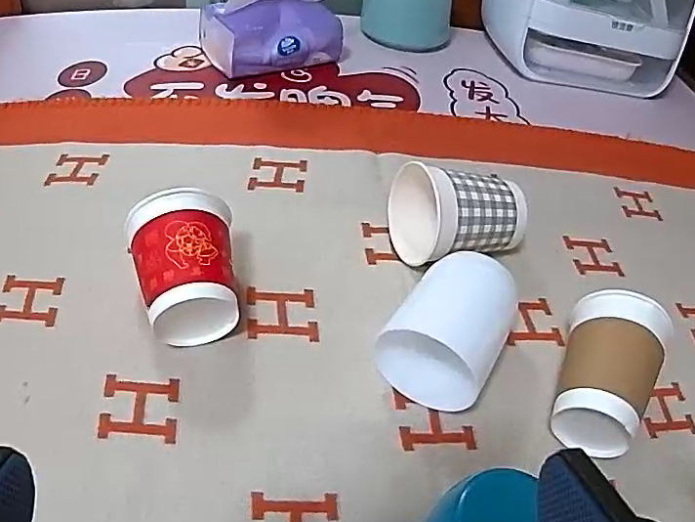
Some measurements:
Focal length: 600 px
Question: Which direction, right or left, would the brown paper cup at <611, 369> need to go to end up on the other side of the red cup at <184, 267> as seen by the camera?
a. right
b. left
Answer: b. left

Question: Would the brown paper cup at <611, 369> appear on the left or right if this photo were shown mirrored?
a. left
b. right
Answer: a. left

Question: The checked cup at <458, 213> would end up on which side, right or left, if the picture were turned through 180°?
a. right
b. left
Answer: b. left

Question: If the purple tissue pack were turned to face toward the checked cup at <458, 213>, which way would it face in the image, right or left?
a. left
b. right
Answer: b. right

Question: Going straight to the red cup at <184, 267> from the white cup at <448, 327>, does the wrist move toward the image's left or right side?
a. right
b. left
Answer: b. left

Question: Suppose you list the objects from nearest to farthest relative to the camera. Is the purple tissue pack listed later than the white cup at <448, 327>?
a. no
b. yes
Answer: b. yes

